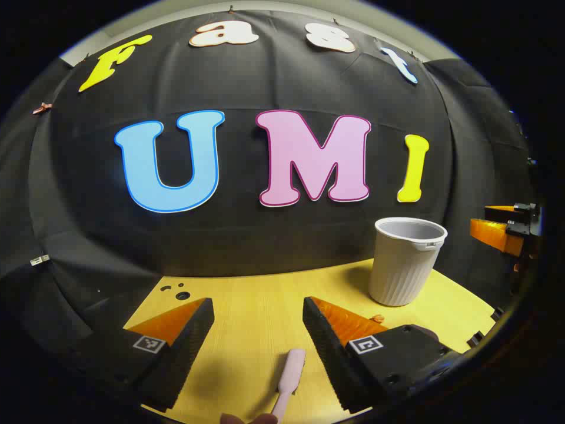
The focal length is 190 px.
Question: What's the distance from my viewpoint to the white ribbed garbage bin at (404, 259)?
1) 7.1 inches
2) 15.5 inches
3) 3.3 inches
4) 1.5 inches
Answer: 2

Question: Of the yellow desktop at (255, 300) and point (210, 138), which has the smaller depth?
1) point (210, 138)
2) the yellow desktop at (255, 300)
Answer: 1

Question: From this vantage point, how far off is point (140, 264)?
1) 34.9 inches
2) 11.9 inches
3) 20.3 inches
Answer: 3

